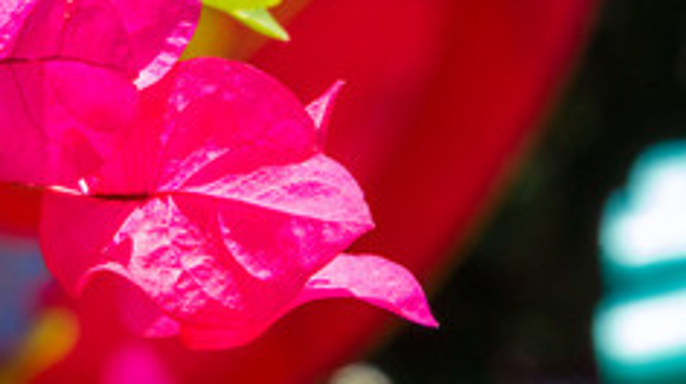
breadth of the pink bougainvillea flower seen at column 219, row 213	4.1 cm
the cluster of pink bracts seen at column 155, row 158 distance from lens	48.2 cm
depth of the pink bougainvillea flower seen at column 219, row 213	47.6 cm
